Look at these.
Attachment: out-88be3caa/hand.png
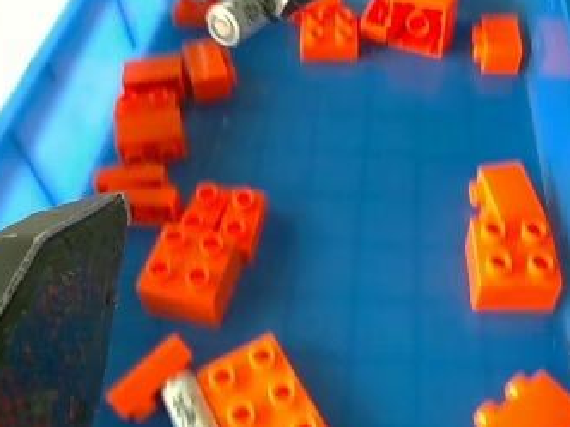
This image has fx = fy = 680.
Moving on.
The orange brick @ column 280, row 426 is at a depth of 9 inches.
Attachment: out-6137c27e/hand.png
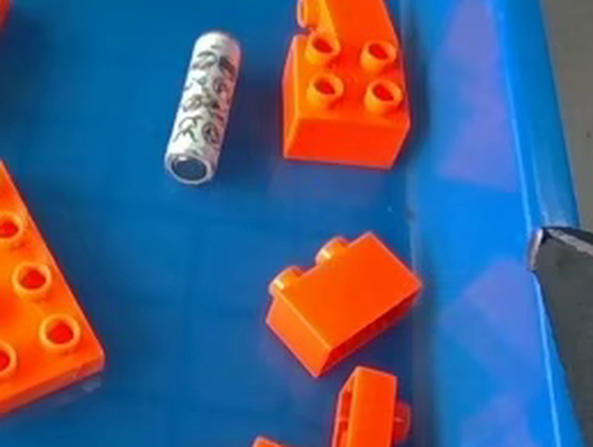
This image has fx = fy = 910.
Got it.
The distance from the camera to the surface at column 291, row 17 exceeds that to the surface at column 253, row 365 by 3 inches.
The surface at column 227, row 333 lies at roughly 8 inches from the camera.
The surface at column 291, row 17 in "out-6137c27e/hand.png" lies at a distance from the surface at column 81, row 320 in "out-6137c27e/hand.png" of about 5 inches.
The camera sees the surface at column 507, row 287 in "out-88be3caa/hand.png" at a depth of 9 inches.
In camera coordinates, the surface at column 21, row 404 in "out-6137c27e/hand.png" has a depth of 8 inches.
